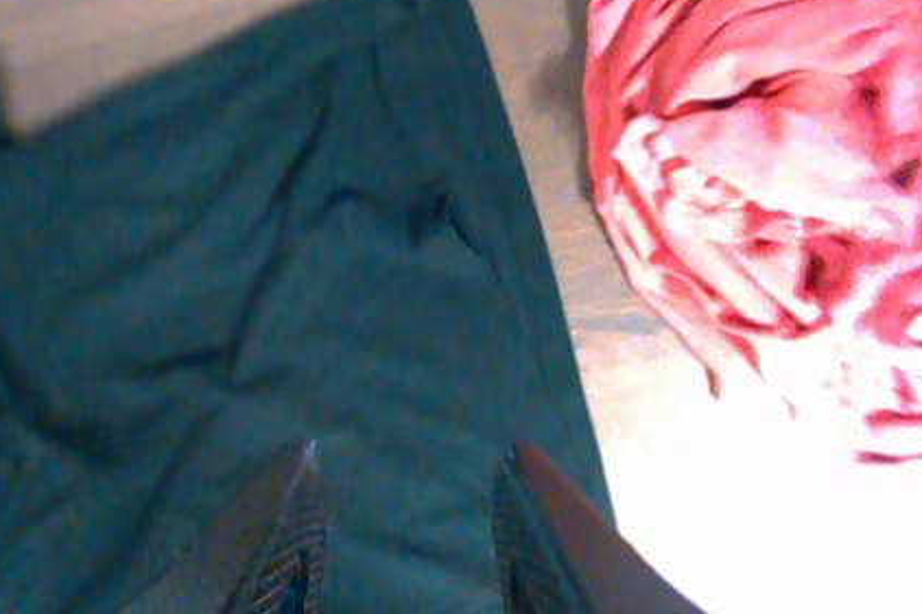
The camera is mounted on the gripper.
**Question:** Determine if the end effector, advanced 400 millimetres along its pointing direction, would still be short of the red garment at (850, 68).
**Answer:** no

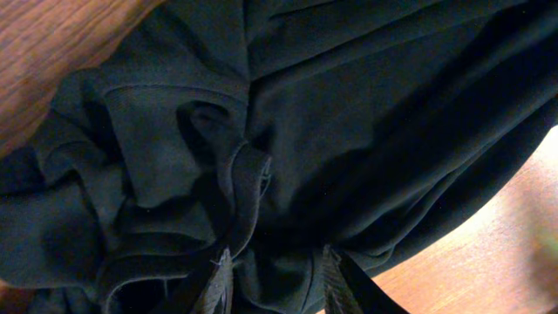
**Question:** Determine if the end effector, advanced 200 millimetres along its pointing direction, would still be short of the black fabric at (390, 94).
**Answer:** no

